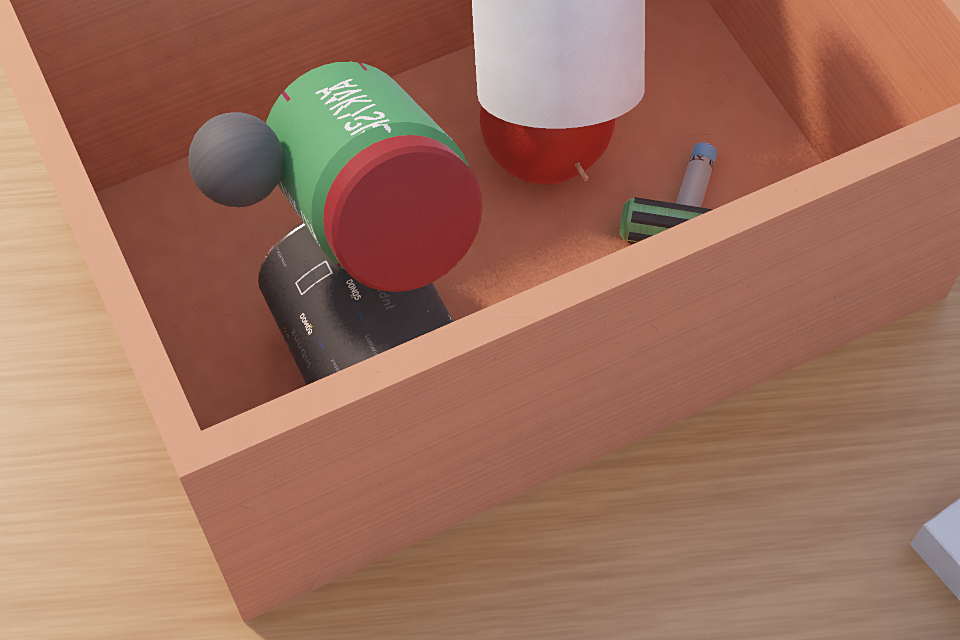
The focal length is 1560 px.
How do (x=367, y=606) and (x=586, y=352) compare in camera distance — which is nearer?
(x=586, y=352)

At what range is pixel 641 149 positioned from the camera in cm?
82.3

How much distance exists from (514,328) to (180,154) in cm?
30.2

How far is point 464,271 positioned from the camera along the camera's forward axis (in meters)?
0.788

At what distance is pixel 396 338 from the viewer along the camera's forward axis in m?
0.686

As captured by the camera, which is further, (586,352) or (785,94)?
(785,94)

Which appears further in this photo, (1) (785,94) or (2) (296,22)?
(1) (785,94)

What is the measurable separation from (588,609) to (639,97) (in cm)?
23.6

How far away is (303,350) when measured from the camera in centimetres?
70.7

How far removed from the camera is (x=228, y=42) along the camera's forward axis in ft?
2.499

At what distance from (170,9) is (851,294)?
0.341 meters

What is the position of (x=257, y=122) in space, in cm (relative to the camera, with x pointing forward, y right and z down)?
(64.9, -9.3, -8.2)

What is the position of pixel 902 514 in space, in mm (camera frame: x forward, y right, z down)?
(729, 197, 91)

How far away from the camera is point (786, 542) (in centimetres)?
72.2

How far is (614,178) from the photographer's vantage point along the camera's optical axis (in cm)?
81.4

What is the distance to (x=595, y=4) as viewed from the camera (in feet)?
2.215

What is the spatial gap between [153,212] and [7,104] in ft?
0.366

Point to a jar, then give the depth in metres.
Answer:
(374,177), 0.614 metres
